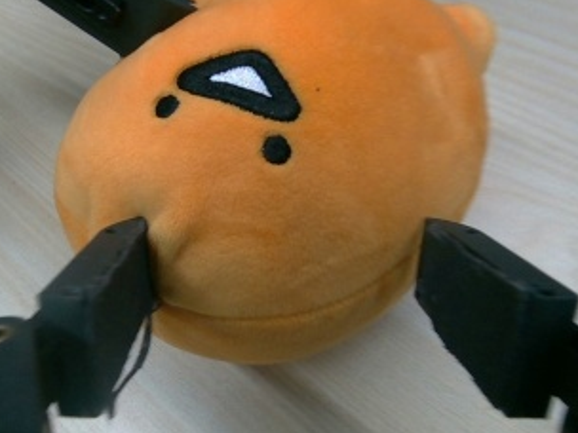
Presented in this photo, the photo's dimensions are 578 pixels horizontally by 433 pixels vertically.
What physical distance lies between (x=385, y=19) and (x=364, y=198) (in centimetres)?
4.7

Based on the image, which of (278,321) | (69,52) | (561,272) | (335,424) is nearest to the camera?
(278,321)

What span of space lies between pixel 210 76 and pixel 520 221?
0.155 m

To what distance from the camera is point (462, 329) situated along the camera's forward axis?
0.280 feet

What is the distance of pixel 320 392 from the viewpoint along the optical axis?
151 millimetres

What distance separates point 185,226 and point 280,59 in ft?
0.130

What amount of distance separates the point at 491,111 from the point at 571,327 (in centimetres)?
16.8

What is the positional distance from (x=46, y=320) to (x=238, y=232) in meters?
0.038

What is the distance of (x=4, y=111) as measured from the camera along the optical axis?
0.723ft

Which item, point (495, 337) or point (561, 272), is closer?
point (495, 337)

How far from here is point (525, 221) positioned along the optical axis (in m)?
0.185

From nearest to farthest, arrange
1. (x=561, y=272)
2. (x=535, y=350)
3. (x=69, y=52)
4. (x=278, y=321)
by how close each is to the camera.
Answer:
1. (x=535, y=350)
2. (x=278, y=321)
3. (x=561, y=272)
4. (x=69, y=52)

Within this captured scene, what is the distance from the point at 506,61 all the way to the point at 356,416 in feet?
0.640

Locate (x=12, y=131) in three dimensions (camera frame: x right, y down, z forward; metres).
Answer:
(-0.152, -0.047, 0.213)

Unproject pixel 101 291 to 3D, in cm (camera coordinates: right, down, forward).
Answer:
(-3.0, 1.2, 6.4)

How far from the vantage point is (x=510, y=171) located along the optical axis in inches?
7.74

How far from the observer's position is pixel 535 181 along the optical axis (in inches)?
7.65

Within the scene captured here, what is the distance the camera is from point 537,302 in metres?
0.069

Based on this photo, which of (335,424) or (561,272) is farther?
(561,272)

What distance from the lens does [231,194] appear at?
0.273ft

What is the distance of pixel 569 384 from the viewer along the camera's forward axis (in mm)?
71

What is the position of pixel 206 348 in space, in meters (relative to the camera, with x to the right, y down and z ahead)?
(-0.020, 0.032, 0.099)
